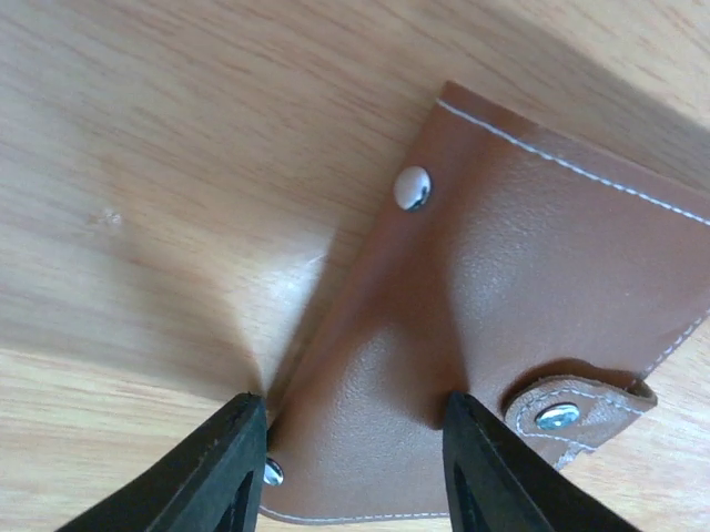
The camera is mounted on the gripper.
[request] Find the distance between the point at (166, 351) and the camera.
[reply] 8.8 cm
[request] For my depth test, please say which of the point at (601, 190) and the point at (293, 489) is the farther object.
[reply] the point at (293, 489)
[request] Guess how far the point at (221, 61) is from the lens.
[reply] 6.0 cm
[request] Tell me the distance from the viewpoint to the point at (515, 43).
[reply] 6.6 cm
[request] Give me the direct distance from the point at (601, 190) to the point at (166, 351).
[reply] 8.7 cm
